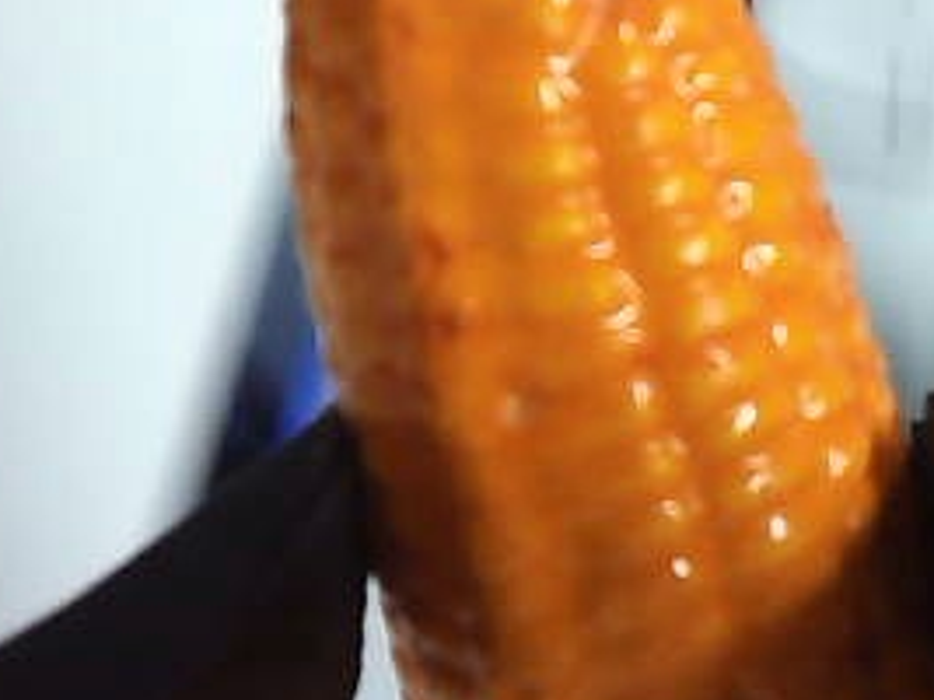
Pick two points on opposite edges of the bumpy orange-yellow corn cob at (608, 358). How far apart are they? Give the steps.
Actual size: about 3.9 cm
Opposite edges: (350, 416), (862, 302)
Size in the image = sqrt((862 - 350)^2 + (416 - 302)^2) = 525 px
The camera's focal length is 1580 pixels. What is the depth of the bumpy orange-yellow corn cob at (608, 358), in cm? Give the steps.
Depth = focal length * actual size / size in the image = 1580 * 3.9 / 525 = 11.7 cm
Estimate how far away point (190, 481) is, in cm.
32.9
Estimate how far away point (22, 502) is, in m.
0.314
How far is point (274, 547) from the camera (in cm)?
10.2
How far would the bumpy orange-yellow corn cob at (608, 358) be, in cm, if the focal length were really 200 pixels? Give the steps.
Depth = focal length * actual size / size in the image = 200 * 3.9 / 525 = 1.5 cm
